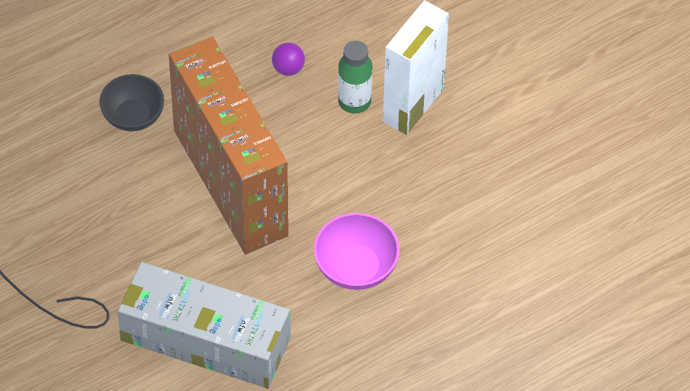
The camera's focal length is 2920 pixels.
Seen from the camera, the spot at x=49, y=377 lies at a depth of 3.44 m.
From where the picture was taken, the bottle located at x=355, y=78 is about 3.59 m away.
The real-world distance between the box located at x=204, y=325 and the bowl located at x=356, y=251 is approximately 0.24 m.
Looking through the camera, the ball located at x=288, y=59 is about 3.65 m away.
